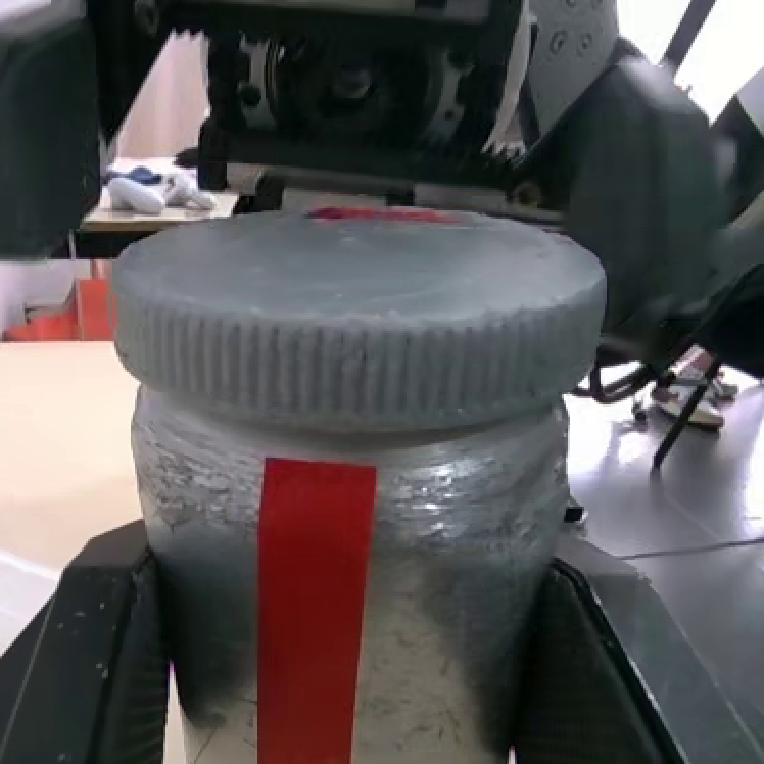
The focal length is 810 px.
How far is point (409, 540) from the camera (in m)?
0.07
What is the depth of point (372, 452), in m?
0.07
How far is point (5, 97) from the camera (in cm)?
10.2
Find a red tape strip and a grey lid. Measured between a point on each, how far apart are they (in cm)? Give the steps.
Red tape strip: pixel (319, 505), depth ≈ 6.8 cm
Grey lid: pixel (454, 317), depth ≈ 6.3 cm
Gap in the image plane ≈ 1.8 cm
Depth gap = 6.8 − 6.3 = 0.5 cm
Distance = √(gap in the image plane² + depth gap²) = √(1.8² + 0.5²) = 1.9 cm
